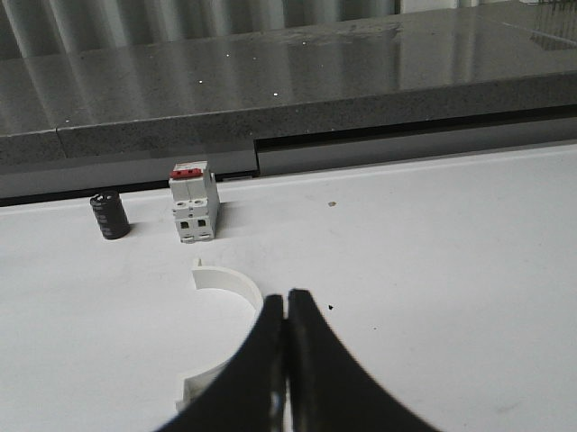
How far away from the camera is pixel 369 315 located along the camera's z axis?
35.3 centimetres

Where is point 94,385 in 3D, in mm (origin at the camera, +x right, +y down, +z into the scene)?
(-138, 130, 322)

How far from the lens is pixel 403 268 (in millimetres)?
397

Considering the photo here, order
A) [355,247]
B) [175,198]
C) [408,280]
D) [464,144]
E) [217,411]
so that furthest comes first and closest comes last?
[464,144] > [175,198] > [355,247] > [408,280] > [217,411]

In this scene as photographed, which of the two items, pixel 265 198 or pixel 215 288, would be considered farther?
pixel 265 198

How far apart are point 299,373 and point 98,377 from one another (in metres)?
0.295

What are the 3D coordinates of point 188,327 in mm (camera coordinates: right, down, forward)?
(-79, 99, 364)

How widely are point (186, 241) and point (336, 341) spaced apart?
0.402 meters

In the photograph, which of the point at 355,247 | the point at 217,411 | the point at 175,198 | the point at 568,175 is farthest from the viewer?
the point at 568,175

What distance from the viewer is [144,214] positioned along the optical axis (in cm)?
53.5

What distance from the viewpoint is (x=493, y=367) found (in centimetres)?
29.9

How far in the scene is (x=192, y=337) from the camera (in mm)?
352

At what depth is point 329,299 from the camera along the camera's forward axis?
37.3 cm

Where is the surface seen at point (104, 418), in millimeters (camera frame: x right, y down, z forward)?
(-121, 141, 298)

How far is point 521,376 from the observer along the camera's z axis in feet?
0.954

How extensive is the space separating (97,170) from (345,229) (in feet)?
1.085

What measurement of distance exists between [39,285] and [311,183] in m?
0.316

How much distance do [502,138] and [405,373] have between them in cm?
39.8

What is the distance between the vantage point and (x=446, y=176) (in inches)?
21.00

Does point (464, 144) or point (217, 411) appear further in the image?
point (464, 144)

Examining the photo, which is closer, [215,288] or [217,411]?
[217,411]

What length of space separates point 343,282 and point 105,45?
36.36 inches

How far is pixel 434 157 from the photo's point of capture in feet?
1.911
